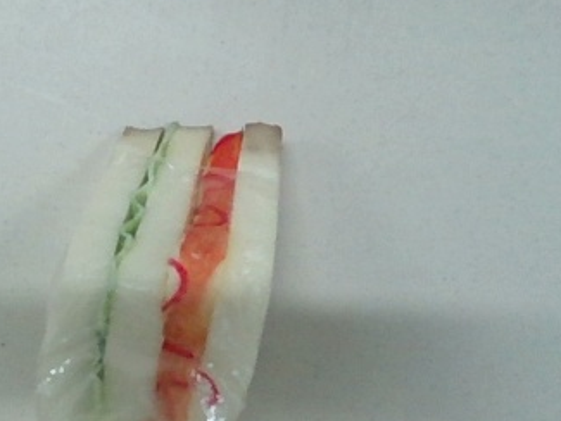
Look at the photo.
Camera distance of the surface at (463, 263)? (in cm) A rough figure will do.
22 cm
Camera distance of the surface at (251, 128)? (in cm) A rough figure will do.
19 cm
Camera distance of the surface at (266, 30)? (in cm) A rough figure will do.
21 cm
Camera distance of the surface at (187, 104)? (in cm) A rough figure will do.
20 cm
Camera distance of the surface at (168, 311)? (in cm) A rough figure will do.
14 cm
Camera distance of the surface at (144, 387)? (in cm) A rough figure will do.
13 cm
